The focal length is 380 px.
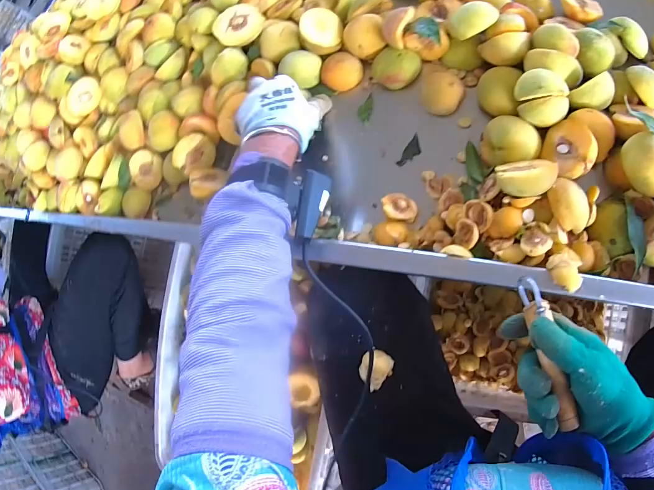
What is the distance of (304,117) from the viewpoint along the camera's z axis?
1.301ft

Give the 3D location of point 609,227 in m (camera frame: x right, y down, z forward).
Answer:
(0.275, -0.022, 0.301)

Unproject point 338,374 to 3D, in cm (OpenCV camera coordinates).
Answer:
(1.0, 13.5, 38.5)

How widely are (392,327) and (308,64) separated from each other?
1.093 ft

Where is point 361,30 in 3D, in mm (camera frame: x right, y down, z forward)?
(32, -264, 415)

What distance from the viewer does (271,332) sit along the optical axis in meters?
0.28

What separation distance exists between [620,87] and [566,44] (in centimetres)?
8.0

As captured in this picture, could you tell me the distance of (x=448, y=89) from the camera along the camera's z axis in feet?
1.28

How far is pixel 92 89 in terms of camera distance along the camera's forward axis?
1.751 ft

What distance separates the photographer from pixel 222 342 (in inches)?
9.99

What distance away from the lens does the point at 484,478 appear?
0.24 metres

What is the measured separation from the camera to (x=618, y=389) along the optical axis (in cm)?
20.6

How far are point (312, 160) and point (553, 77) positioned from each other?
0.30 meters

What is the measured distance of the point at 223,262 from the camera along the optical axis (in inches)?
11.56

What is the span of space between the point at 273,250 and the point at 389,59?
10.86 inches

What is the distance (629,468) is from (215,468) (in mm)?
317

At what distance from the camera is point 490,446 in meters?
0.34
